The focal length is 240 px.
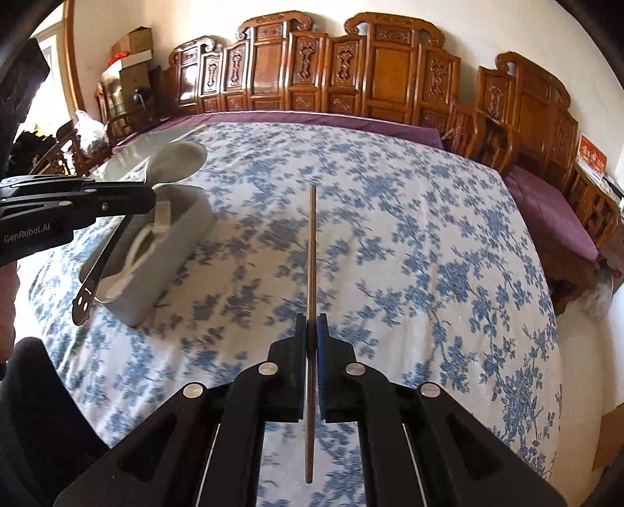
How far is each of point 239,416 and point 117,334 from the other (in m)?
0.269

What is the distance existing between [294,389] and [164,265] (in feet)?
0.816

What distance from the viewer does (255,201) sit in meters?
0.367

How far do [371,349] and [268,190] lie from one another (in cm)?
29.9

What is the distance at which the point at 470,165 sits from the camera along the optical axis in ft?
1.600

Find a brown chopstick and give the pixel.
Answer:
[311, 249]

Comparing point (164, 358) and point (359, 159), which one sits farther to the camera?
point (359, 159)

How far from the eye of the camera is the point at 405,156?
1.589 feet

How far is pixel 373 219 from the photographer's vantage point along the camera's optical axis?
0.334 m

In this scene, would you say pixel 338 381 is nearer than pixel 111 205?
Yes

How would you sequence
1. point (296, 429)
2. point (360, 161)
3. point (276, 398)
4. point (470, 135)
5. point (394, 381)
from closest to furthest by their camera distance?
1. point (276, 398)
2. point (296, 429)
3. point (394, 381)
4. point (360, 161)
5. point (470, 135)

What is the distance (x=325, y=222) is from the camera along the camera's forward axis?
329 mm

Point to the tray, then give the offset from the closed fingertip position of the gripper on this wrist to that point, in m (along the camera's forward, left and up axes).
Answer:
(183, 234), offset (0.142, 0.161, 0.073)

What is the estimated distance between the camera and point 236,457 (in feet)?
0.141

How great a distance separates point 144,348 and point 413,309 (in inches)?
11.71

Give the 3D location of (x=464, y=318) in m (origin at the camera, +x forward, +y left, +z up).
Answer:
(0.226, -0.174, -0.062)

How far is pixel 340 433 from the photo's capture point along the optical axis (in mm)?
162

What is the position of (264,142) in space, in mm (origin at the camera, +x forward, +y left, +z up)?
(537, 114, 299)

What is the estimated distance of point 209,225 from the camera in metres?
0.320
